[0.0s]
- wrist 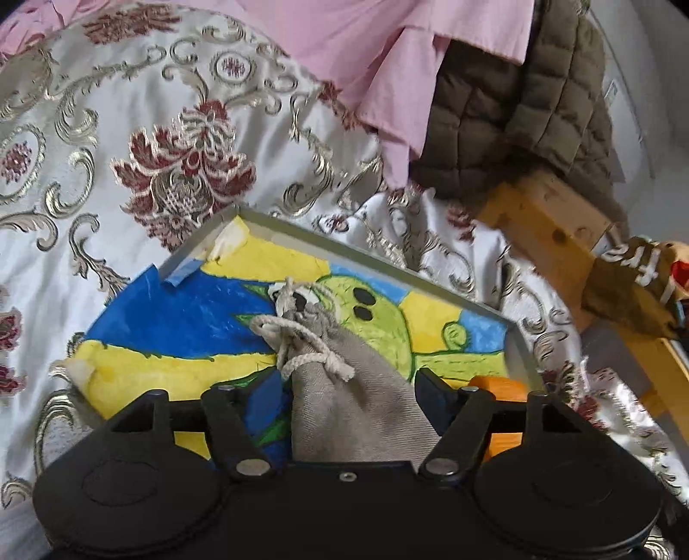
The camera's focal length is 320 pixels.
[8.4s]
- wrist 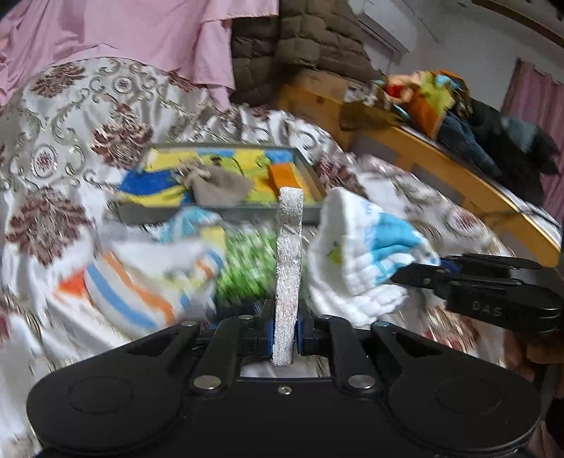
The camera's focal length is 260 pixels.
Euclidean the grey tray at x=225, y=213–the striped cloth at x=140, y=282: 19.9 cm.
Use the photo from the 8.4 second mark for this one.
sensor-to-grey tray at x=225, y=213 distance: 38.5 cm.
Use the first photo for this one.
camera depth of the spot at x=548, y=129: 40.2 cm.
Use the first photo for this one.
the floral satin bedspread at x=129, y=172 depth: 25.0 cm.
